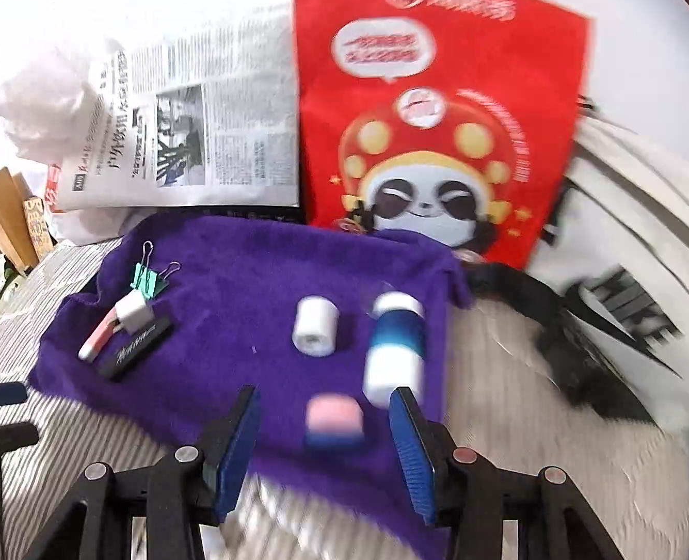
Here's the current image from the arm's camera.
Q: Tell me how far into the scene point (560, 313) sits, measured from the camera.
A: 21.7 cm.
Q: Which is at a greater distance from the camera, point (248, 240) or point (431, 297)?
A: Point (248, 240).
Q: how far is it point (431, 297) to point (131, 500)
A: 23.3 cm.
